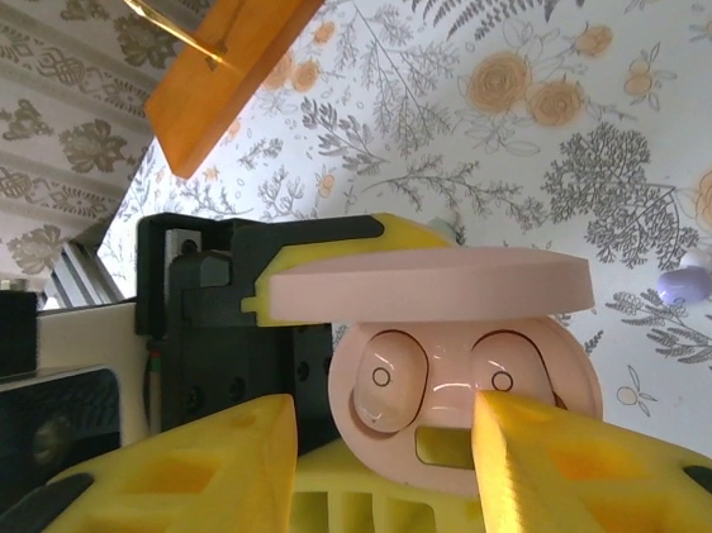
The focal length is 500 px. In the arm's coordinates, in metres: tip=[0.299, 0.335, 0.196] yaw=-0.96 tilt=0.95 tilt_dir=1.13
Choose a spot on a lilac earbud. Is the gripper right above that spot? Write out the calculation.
Lilac earbud: pixel (686, 285)
Going straight down, the gripper lands at: (419, 415)
Error right in the picture ~ 0.046 m
Error up in the picture ~ 0.048 m
Picture right, in the arm's axes = (cos(yaw), sin(yaw)) = (cos(-0.96), sin(-0.96)) = (0.574, -0.819)
Picture up, in the arm's axes = (-sin(yaw), cos(yaw)) = (0.819, 0.574)
Move = error right * picture right + error up * picture up = 0.046 * (0.574, -0.819) + 0.048 * (0.819, 0.574) = (0.066, -0.010) m
Target = tip + move = (0.299, 0.335) + (0.066, -0.010) = (0.365, 0.325) m
Distance to move = sqrt(0.066**2 + (-0.010)**2) = 0.067 m
Lined up (within 0.02 m)? 0.067 >= 0.02, so no
